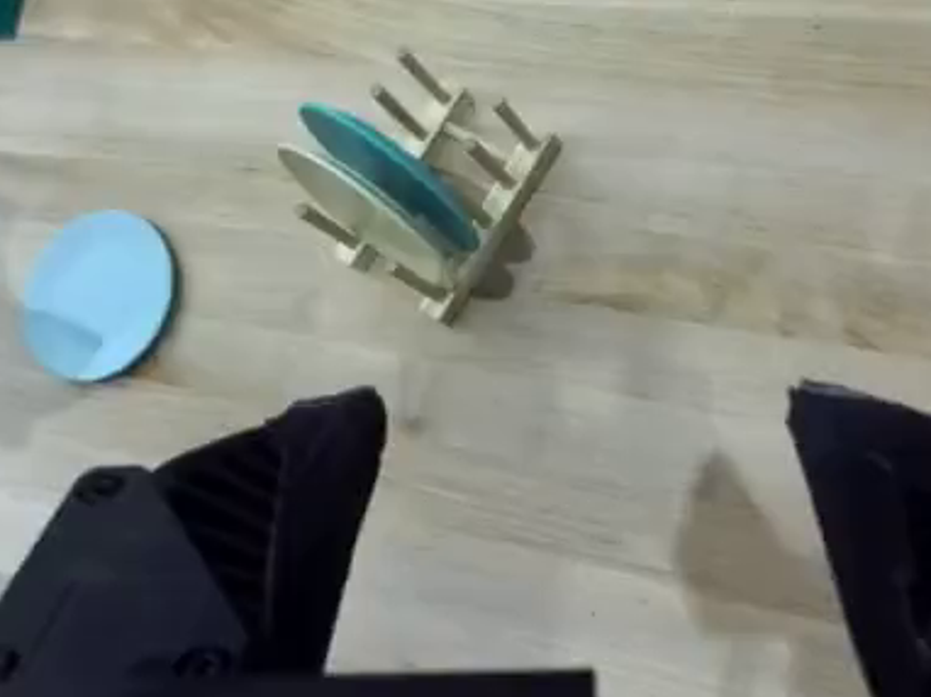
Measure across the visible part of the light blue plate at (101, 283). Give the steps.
Physical size ≈ 11.4 cm
Edge pixels: (72, 379), (127, 213)
Size in pixels = sqrt((127 - 72)^2 + (379 - 213)^2) = 175 px
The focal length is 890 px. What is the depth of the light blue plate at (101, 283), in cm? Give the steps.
Depth = focal length * physical size / size in pixels = 890 * 11.4 / 175 = 58.0 cm
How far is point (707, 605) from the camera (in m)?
0.449
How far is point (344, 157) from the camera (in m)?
0.424
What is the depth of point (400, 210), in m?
0.421
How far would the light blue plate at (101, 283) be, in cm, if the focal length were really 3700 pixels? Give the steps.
Depth = focal length * physical size / size in pixels = 3700 * 11.4 / 175 = 241.0 cm
